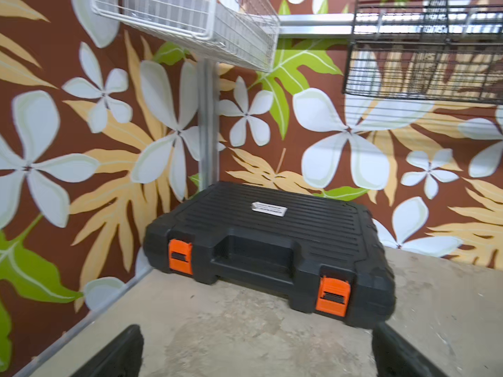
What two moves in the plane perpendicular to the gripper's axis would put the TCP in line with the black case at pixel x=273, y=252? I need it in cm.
right 2.0 cm, down 12.6 cm
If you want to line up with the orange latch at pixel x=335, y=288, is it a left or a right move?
right
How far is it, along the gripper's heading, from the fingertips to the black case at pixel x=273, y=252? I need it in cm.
about 21.5 cm
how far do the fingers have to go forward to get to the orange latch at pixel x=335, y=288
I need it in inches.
about 6.0 in
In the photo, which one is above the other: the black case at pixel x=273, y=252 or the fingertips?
the black case at pixel x=273, y=252
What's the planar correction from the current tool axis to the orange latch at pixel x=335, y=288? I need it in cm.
right 9.4 cm, down 13.0 cm
